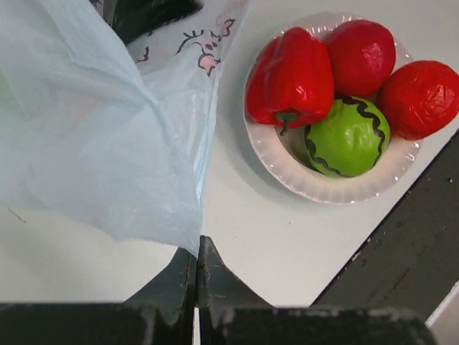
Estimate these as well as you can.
- distance from camera to the green fruit at column 345, row 144: 322 mm
- gripper opening for the red fruit at column 361, row 48: 63 mm
- measured distance the green fruit at column 345, row 144 to the plate at column 281, row 153: 67 mm
